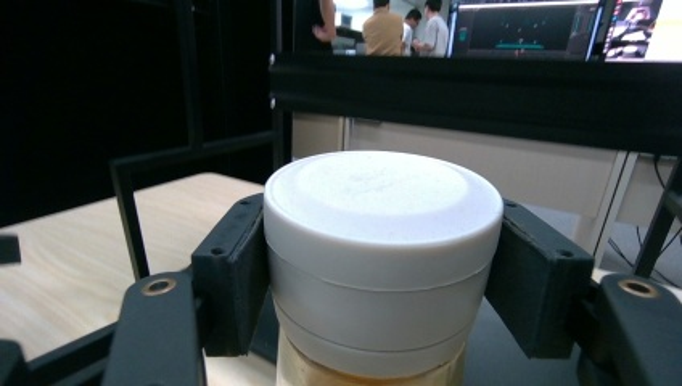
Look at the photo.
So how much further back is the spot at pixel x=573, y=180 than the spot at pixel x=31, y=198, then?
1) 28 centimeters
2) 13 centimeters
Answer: 1
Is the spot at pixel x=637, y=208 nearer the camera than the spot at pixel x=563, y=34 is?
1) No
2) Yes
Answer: 2
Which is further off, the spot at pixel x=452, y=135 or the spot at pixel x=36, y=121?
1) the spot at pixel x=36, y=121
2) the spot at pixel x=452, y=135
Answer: 2
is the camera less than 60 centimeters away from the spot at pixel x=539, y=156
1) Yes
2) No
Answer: 2
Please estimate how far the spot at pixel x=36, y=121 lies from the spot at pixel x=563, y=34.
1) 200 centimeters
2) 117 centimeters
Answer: 1
